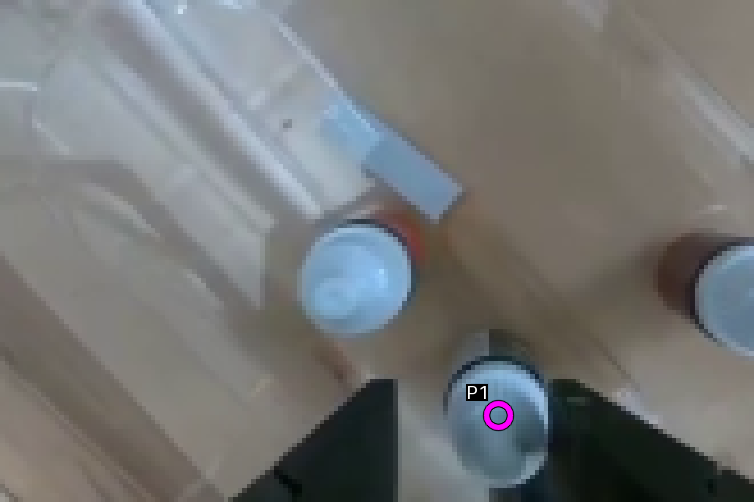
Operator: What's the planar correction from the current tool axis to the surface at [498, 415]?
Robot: Right: 0.003 meters, then down: 0.000 meters.
